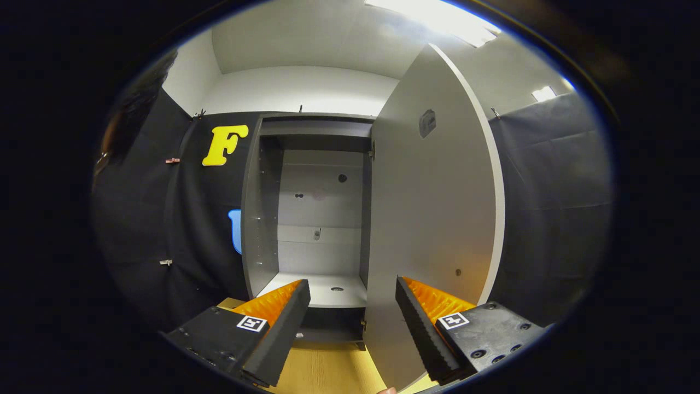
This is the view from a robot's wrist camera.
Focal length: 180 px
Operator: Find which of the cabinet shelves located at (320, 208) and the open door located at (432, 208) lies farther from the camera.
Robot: I think the cabinet shelves.
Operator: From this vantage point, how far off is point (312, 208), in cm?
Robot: 69.6 cm.
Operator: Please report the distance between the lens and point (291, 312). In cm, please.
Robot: Around 9.1 cm.
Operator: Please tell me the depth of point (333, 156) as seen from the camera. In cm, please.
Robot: Approximately 71.9 cm.
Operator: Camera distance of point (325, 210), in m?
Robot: Roughly 0.704 m from the viewpoint.
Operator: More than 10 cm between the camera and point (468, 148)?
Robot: yes
